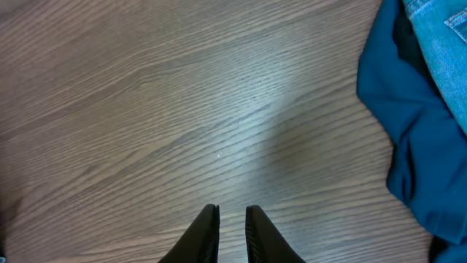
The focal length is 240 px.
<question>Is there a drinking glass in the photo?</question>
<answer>No, there isn't one.</answer>
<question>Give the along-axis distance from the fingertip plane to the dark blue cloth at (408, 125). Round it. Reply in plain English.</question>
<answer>0.16 meters along the approach axis.</answer>
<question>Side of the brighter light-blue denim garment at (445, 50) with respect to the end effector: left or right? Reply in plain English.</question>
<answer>Should be right.</answer>
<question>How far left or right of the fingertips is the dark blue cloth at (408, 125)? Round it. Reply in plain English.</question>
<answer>Close to 0.19 meters right.</answer>
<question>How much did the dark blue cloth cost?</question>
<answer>I can't tell the price of the cloth from a photo.</answer>
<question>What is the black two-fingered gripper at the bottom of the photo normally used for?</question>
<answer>It is normally used for grasping and picking up objects.</answer>
